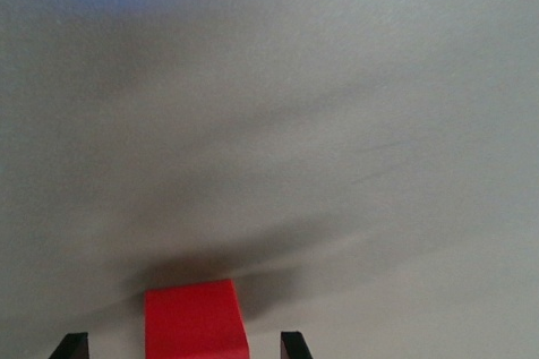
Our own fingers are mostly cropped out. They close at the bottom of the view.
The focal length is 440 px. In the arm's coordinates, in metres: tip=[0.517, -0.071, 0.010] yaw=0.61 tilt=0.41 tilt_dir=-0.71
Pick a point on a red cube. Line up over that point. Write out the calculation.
Red cube: at (197, 352)
Going straight down, the gripper lands at: (184, 348)
Error right in the image ≈ 0.004 m
Error up in the image ≈ 0.014 m
Image right, in the arm's axes = (cos(yaw), sin(yaw)) = (cos(0.61), sin(0.61)) = (0.820, 0.573)
Image up, in the arm's axes = (-sin(yaw), cos(yaw)) = (-0.573, 0.820)
Move = error right × image right + error up × image up = 0.004 × (0.820, 0.573) + 0.014 × (-0.573, 0.820) = (-0.005, 0.014) m
New position = tip + move = (0.517, -0.071) + (-0.005, 0.014) = (0.512, -0.057) m
Distance to move = √((-0.005)² + 0.014²) = 0.015 m
Lined up to begin with (within 0.02 m)? 0.015 < 0.02, so yes
